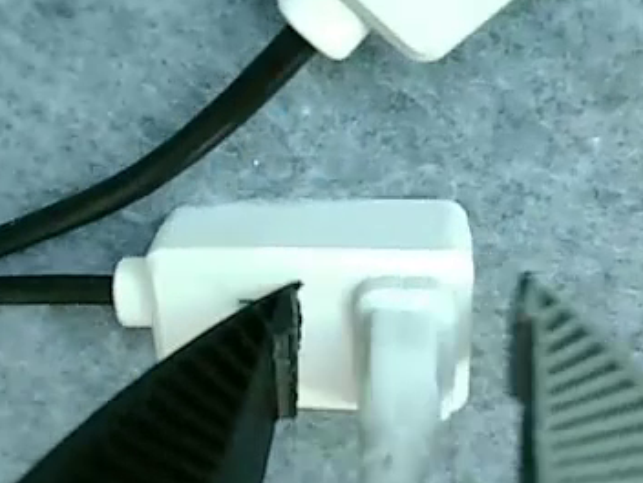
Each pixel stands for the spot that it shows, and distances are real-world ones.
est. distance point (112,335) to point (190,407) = 4 cm.
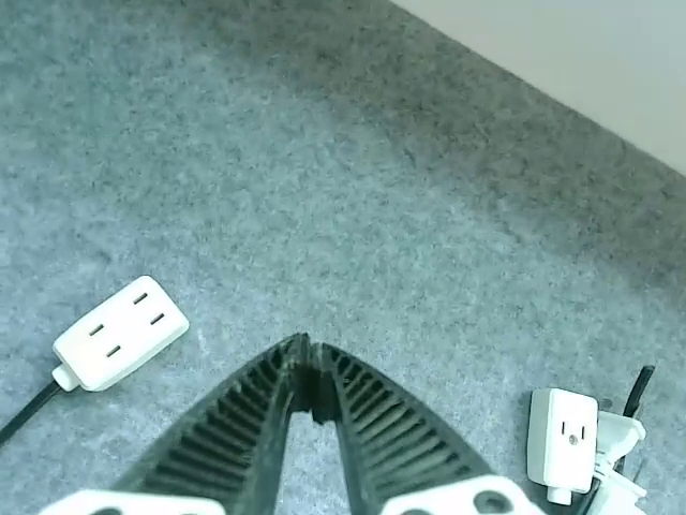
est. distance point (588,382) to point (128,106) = 30 cm.
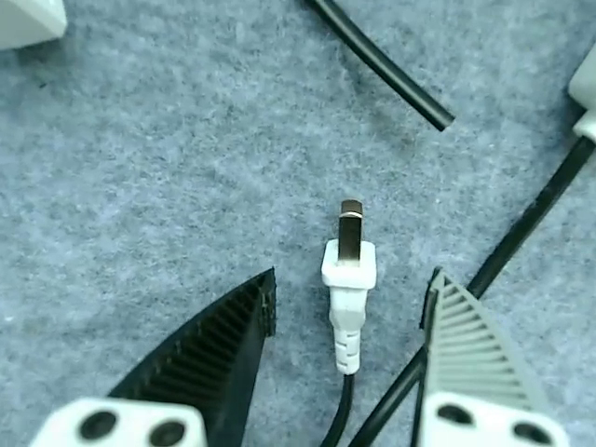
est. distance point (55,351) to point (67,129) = 7 cm.
